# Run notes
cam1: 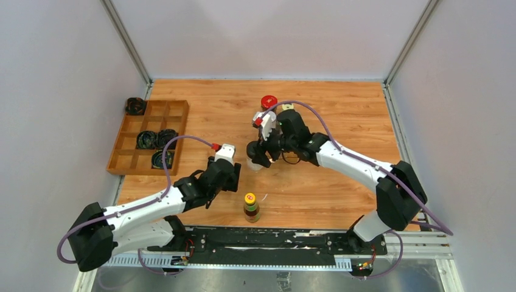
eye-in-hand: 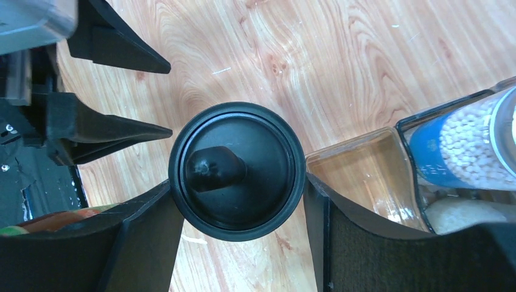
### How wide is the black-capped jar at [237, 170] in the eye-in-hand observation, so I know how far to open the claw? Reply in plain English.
Close to 0.060 m.

